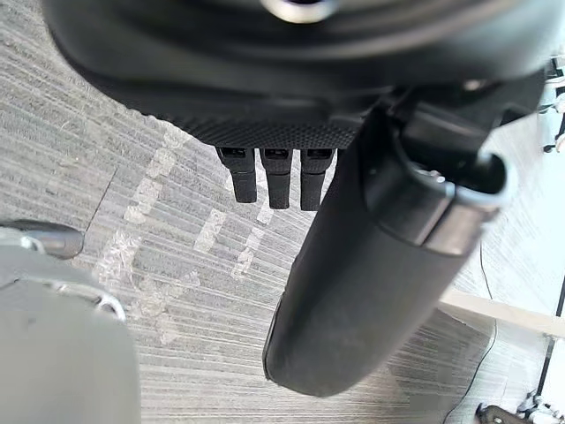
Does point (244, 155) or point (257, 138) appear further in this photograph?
point (244, 155)

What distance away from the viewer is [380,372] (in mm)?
1072

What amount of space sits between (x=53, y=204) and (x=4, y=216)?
0.07 m

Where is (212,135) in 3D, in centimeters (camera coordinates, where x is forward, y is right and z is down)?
(8.4, -2.6, -2.9)

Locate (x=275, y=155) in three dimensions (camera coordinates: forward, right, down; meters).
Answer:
(0.123, -0.009, -0.033)

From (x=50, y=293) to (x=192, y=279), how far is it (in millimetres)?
508

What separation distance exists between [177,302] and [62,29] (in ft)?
2.17

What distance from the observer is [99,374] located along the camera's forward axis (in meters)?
0.15

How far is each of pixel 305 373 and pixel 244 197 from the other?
0.11 metres

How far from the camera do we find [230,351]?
703 millimetres

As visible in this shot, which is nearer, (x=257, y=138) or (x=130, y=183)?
(x=257, y=138)

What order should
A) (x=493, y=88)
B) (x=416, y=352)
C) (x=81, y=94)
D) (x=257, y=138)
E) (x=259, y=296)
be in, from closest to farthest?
1. (x=493, y=88)
2. (x=257, y=138)
3. (x=81, y=94)
4. (x=259, y=296)
5. (x=416, y=352)

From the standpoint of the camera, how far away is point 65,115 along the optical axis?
45.0 cm

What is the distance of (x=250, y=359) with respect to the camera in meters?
0.74

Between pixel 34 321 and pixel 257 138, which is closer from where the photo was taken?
pixel 257 138

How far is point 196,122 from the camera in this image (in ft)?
0.23

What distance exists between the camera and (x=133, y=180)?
54.7 centimetres

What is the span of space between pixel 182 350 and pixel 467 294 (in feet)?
3.13

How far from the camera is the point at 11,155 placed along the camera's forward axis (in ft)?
1.40

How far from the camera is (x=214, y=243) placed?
0.66 m

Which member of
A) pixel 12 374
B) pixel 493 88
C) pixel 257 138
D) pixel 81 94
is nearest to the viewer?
pixel 493 88

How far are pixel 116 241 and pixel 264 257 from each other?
350mm

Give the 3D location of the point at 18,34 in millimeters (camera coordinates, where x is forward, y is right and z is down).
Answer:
(398, -442, -305)
